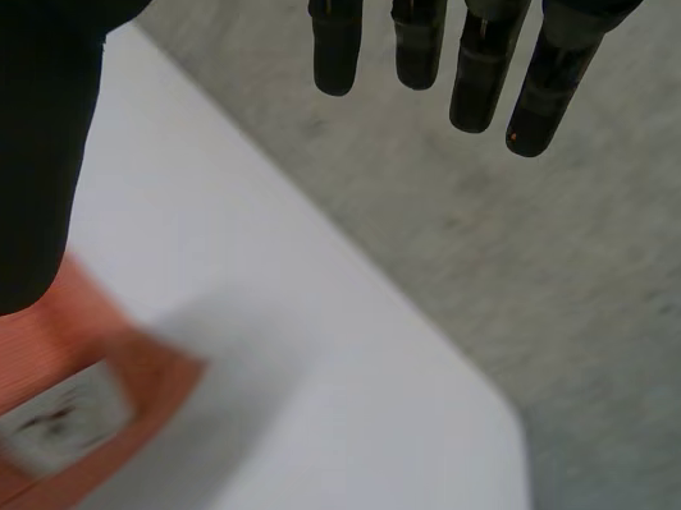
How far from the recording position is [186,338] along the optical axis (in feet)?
1.229

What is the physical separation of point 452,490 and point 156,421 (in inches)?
11.20

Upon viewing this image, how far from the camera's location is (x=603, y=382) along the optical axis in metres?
0.614

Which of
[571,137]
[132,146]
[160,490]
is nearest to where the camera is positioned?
[160,490]

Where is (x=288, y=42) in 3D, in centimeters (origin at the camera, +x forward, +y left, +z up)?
(60.6, 6.2, 25.4)

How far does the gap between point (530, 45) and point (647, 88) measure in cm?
12.3

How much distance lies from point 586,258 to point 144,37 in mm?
601

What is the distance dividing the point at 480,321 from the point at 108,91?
1.618ft

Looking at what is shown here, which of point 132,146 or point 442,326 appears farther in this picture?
point 442,326

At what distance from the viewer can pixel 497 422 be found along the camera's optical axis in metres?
0.598

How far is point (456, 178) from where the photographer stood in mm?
596

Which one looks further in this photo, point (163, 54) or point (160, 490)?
point (163, 54)

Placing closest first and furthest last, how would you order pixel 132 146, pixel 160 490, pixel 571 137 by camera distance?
1. pixel 160 490
2. pixel 132 146
3. pixel 571 137

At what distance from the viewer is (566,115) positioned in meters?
0.547

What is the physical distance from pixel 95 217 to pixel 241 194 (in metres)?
0.188

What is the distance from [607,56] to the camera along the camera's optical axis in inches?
20.65

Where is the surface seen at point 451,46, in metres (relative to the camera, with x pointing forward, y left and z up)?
(0.558, -0.120, 0.227)

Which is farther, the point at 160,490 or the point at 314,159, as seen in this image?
the point at 314,159

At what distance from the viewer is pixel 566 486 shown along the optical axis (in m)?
0.664

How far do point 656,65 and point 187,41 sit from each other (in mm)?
530

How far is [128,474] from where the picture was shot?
28.3cm

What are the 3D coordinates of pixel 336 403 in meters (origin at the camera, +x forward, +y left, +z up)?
(0.433, 0.004, -0.128)

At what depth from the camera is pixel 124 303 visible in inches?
14.04
